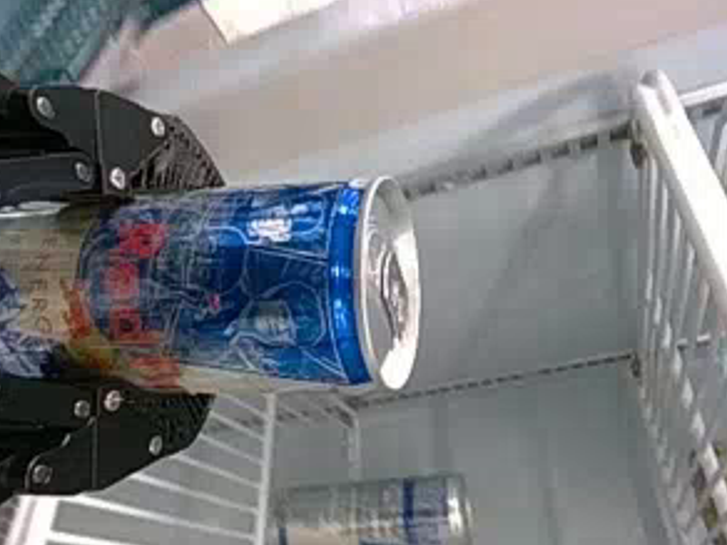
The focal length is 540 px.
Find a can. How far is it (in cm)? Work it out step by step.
Position in the image: (173, 292)
Edge pixels: (180, 195), (183, 387)
Size in the image = sqrt((183 - 180)^2 + (387 - 195)^2) = 192 px
Physical size ≈ 5.0 cm
Depth = focal length * physical size / size in the image = 540 * 5.0 / 192 = 14.1 cm
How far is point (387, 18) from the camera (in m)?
0.229
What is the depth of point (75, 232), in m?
0.142
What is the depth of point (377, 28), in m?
0.227
